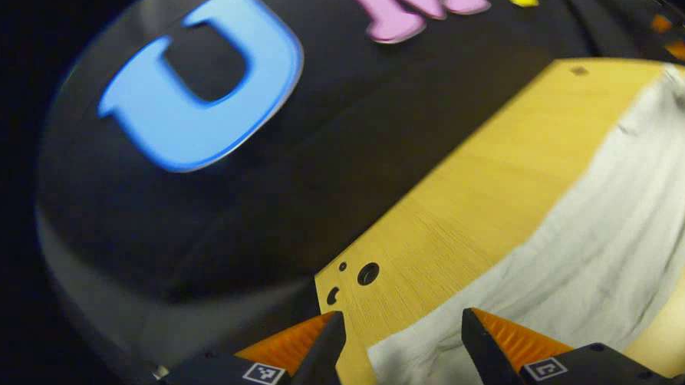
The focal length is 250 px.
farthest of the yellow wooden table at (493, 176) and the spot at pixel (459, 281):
The yellow wooden table at (493, 176)
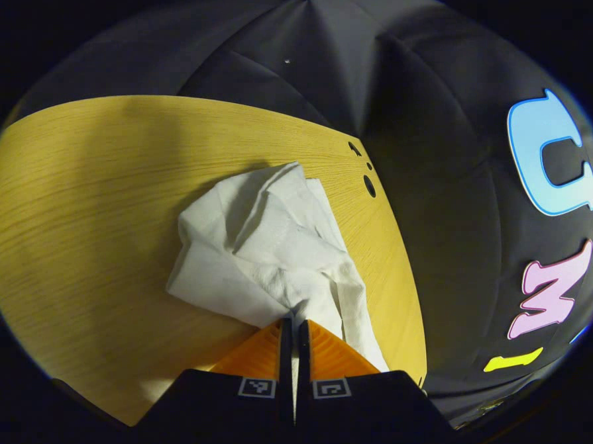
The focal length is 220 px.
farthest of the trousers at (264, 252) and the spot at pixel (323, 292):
The spot at pixel (323, 292)
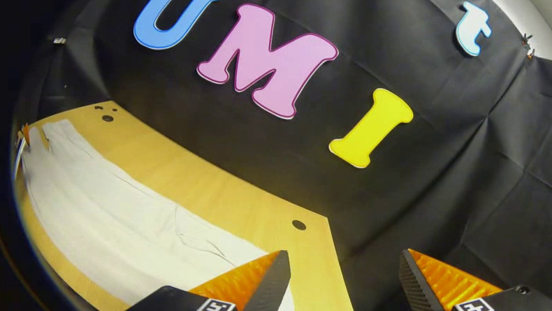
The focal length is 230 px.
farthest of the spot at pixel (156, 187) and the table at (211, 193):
The table at (211, 193)
